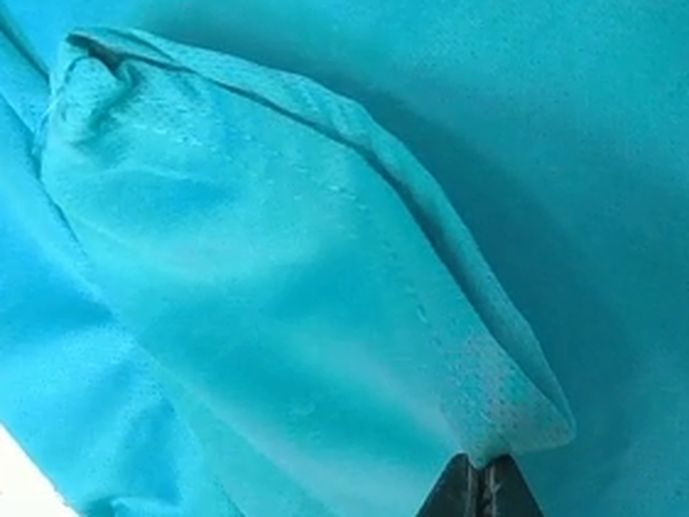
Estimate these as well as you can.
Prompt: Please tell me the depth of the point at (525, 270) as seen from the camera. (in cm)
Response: approximately 19.4cm

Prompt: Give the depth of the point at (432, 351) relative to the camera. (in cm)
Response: approximately 17.5cm

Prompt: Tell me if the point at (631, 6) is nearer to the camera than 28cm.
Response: yes

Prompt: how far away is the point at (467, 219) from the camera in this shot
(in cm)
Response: approximately 19.8cm

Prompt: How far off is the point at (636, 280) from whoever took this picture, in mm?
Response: approximately 185mm

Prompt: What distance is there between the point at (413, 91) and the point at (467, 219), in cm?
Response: approximately 2.8cm

